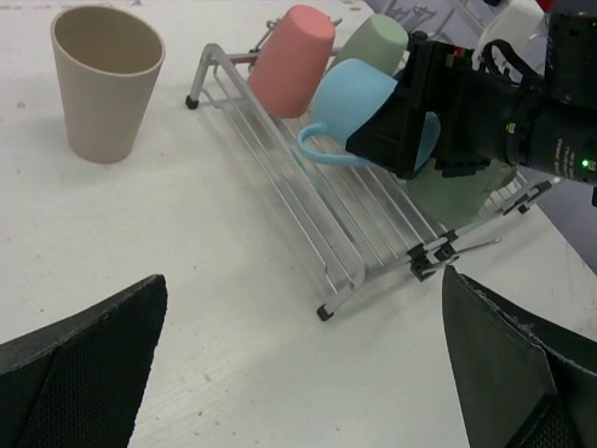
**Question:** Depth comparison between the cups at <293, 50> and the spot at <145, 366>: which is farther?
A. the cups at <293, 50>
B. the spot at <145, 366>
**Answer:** A

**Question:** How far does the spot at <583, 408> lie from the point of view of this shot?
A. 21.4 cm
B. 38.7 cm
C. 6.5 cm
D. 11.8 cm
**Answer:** C

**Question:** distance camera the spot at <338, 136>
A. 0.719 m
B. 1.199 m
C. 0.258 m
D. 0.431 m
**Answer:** D

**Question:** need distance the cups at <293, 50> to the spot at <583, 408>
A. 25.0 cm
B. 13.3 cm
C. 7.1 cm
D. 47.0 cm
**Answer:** D

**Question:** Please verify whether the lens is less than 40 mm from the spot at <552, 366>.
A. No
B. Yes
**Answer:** A

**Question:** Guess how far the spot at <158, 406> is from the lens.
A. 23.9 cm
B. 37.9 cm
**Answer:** B

